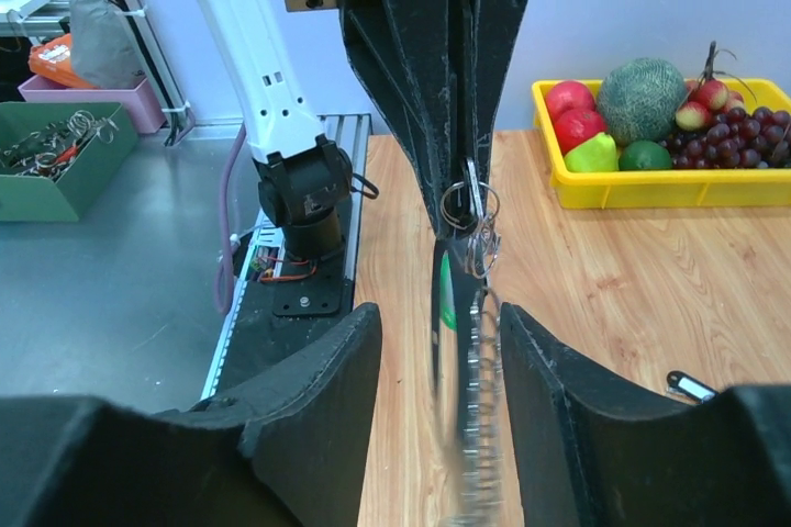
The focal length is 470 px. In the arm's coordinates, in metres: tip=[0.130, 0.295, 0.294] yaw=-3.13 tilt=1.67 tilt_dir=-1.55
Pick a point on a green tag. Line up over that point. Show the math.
Green tag: pixel (447, 307)
Going straight down, the gripper lands at: (426, 331)
Error right in the image ≈ 0.007 m
Error up in the image ≈ 0.005 m
Image right, in the arm's axes = (cos(yaw), sin(yaw)) = (cos(-3.13), sin(-3.13)) = (-1.000, -0.012)
Image up, in the arm's axes = (-sin(yaw), cos(yaw)) = (0.012, -1.000)
Move = error right · image right + error up · image up = 0.007 · (-1.000, -0.012) + 0.005 · (0.012, -1.000) = (-0.007, -0.005) m
New position = tip + move = (0.130, 0.295) + (-0.007, -0.005) = (0.123, 0.290) m
Distance to move = √((-0.007)² + (-0.005)²) = 0.009 m
Lined up before moving (within 0.02 m)? 0.009 < 0.02, so yes
